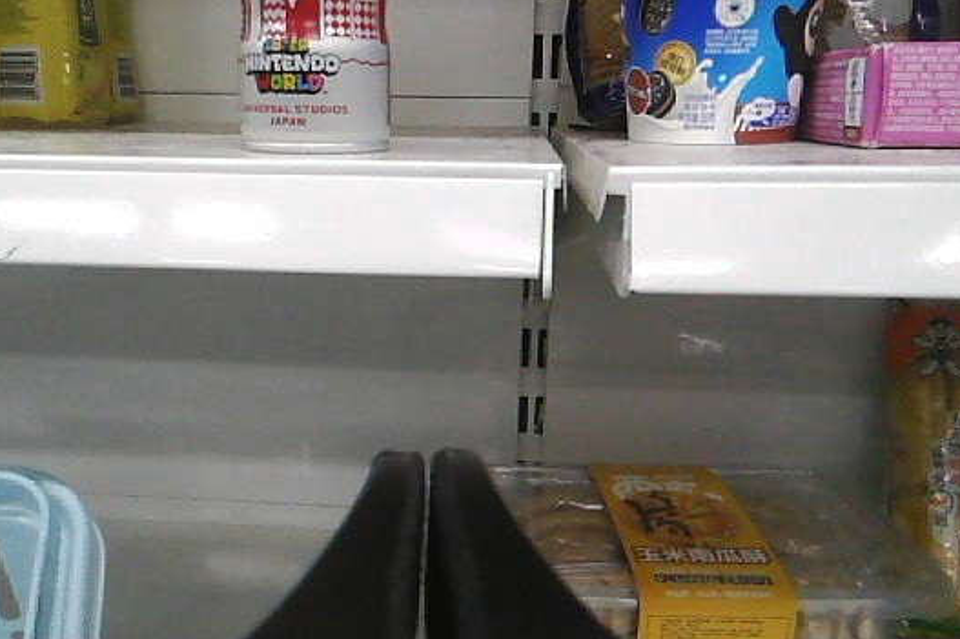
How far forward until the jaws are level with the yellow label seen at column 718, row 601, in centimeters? 23 cm
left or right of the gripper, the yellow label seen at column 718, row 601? right
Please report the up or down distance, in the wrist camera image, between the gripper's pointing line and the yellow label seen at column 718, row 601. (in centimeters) down: 21 cm
